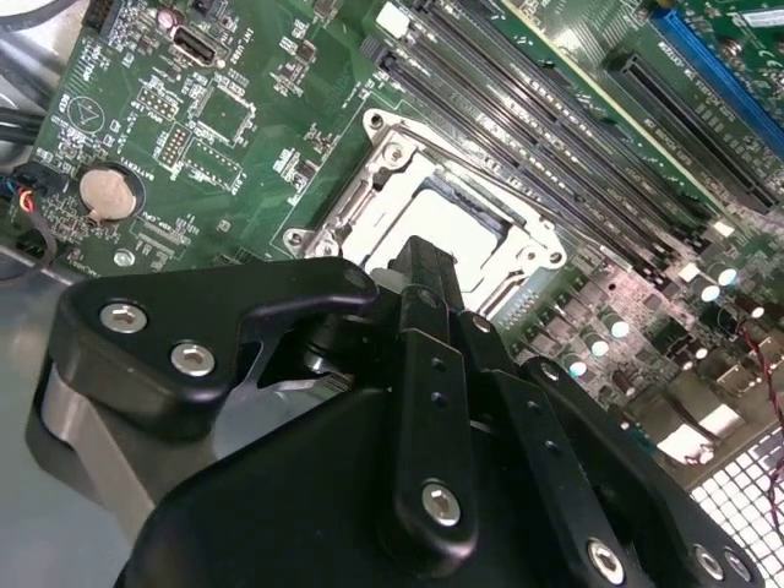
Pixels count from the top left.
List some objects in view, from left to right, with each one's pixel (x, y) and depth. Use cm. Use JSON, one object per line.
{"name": "green motherboard", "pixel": [184, 134], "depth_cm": 17.9}
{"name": "black memory slot", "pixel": [548, 116], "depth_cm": 17.9}
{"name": "black memory slot", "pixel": [555, 162], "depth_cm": 18.8}
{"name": "black expansion slot", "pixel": [665, 108], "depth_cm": 17.4}
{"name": "blue expansion slot", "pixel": [668, 22], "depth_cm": 16.1}

